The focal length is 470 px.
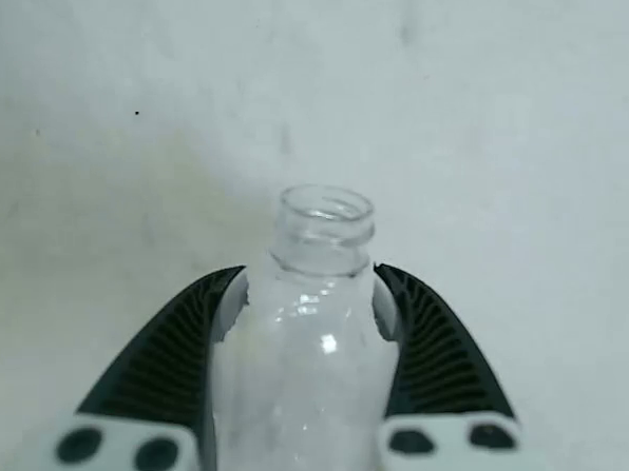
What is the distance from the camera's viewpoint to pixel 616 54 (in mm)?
155

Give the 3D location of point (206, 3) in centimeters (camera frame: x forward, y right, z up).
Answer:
(13.9, -3.1, 6.8)

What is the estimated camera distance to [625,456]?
7.78 inches

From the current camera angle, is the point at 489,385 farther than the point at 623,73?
No

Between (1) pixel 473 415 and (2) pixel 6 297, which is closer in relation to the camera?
(1) pixel 473 415

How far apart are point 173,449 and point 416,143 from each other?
11.7cm

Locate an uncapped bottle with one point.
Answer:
[319, 230]

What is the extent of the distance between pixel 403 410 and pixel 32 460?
0.058 metres

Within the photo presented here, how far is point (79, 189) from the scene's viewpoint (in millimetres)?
150

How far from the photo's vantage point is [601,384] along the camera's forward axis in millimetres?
186

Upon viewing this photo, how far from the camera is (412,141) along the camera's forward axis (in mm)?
155

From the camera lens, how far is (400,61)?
14.8 cm

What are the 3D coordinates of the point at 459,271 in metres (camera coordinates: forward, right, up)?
(0.167, 0.051, -0.013)

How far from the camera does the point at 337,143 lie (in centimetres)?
15.3

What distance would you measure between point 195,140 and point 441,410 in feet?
0.351

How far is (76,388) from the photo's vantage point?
16.6 centimetres

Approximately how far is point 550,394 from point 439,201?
91mm
